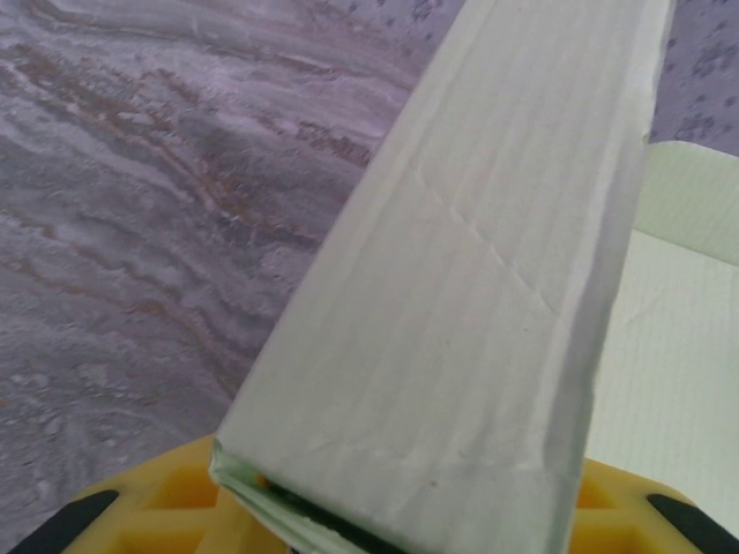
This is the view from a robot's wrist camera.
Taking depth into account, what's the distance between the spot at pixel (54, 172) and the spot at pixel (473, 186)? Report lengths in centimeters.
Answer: 20.6 centimeters
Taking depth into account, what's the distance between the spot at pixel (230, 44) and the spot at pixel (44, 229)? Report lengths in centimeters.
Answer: 20.3 centimeters
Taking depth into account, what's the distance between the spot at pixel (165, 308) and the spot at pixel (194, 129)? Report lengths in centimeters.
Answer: 11.8 centimeters
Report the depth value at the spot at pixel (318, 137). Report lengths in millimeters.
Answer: 313 millimeters
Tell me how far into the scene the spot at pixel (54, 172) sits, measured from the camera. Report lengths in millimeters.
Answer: 197 millimeters
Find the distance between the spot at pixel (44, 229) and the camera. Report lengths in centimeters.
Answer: 18.2 centimeters
